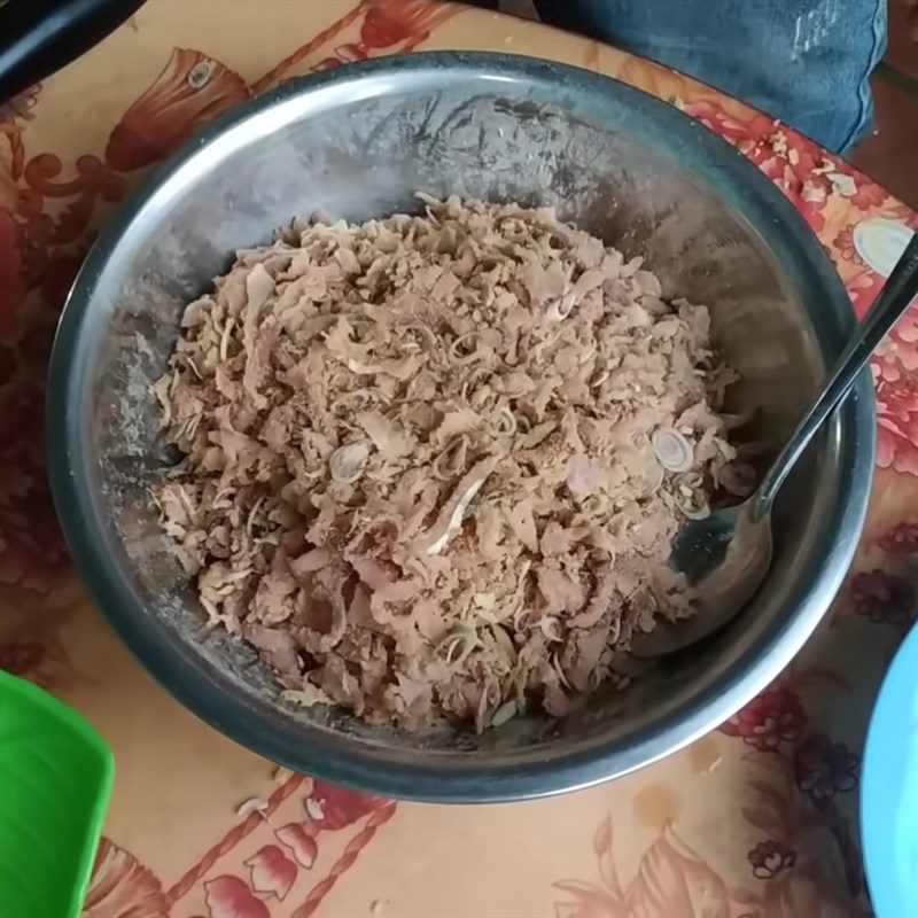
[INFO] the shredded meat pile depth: 0.611m
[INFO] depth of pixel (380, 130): 0.656m
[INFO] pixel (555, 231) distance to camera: 0.669m
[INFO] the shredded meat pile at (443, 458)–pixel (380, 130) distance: 0.137m
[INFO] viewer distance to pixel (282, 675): 0.593m
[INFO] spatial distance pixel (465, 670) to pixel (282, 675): 0.064m
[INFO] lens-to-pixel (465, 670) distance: 0.592m
